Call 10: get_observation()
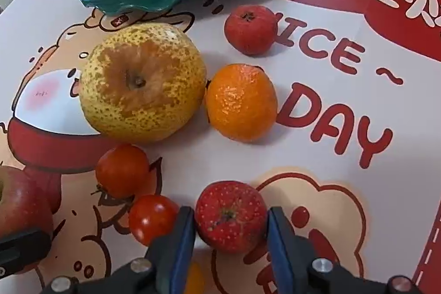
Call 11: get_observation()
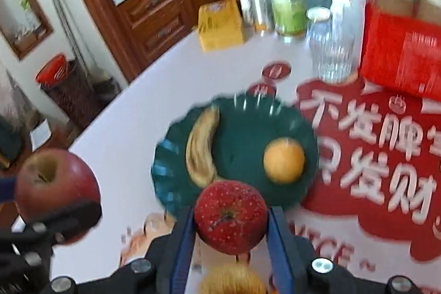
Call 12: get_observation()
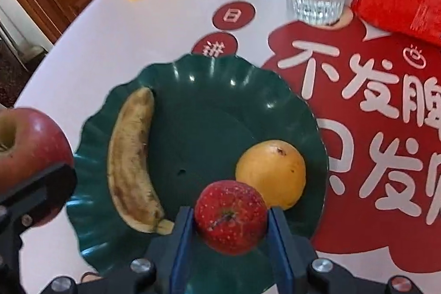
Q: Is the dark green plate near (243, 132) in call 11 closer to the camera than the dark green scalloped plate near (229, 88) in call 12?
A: No.
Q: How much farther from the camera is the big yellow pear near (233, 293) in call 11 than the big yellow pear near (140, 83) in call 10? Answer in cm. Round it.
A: 11cm.
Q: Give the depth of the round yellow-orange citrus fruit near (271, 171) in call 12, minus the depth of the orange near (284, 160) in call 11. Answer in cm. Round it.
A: -15cm.
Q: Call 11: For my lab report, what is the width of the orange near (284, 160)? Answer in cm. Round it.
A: 6cm.
